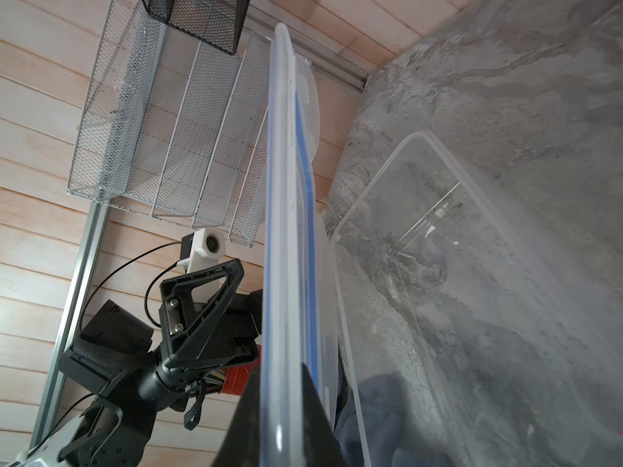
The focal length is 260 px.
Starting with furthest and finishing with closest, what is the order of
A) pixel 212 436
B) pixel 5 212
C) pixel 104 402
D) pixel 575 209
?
1. pixel 212 436
2. pixel 5 212
3. pixel 104 402
4. pixel 575 209

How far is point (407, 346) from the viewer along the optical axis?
0.283m

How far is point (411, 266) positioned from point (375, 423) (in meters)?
0.161

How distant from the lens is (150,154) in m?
0.452

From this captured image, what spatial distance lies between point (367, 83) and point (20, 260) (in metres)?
0.762

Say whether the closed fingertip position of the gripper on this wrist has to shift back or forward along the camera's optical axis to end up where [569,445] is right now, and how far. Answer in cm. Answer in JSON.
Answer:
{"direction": "forward", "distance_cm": 7.4}

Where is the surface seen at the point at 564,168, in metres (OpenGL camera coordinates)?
(0.177, 0.043, -0.207)

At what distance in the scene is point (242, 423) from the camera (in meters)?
0.065

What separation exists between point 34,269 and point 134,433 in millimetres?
457

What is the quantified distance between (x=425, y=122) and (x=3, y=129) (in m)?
0.697

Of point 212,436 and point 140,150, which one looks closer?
point 140,150

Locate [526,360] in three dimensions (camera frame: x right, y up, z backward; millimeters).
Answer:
(143, -80, -196)

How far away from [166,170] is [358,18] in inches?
16.47

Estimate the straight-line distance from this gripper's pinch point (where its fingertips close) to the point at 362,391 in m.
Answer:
0.268

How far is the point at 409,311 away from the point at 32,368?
74.5 centimetres

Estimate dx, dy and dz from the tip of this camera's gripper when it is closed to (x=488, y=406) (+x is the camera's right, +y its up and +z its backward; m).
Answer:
(0.138, -0.068, -0.113)

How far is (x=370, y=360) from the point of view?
325 mm

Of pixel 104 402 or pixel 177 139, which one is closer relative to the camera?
pixel 104 402

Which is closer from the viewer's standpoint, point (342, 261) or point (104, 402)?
point (104, 402)

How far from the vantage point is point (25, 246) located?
445 mm

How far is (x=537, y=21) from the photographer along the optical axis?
25.5 cm

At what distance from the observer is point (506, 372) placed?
20.4 centimetres

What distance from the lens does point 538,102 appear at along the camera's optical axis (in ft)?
0.774

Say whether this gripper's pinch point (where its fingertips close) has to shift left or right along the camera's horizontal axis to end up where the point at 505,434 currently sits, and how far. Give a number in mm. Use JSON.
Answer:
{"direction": "right", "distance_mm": 140}

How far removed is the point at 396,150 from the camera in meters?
0.389

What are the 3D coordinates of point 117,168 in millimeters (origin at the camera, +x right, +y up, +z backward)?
(-343, 106, -420)

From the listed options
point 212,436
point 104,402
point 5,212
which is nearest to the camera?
point 104,402
